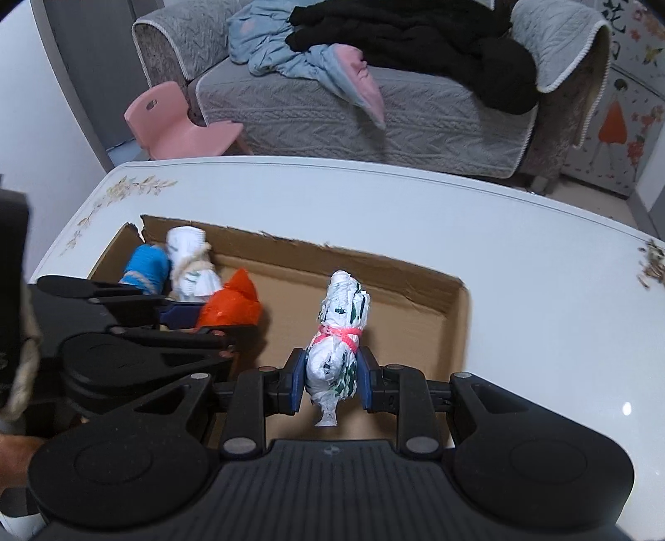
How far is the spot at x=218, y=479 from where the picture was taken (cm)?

It's roughly 4.5 centimeters from the lens.

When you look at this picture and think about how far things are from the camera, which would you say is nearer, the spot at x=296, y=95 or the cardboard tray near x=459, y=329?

The cardboard tray near x=459, y=329 sits closer.

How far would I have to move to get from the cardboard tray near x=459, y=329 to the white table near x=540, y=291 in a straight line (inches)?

About 4.6 inches apart.

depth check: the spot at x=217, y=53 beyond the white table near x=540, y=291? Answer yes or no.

yes

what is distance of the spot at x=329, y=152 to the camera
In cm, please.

That's 97.7 centimeters.

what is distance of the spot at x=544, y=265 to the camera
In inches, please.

Somewhere near 9.8 inches.

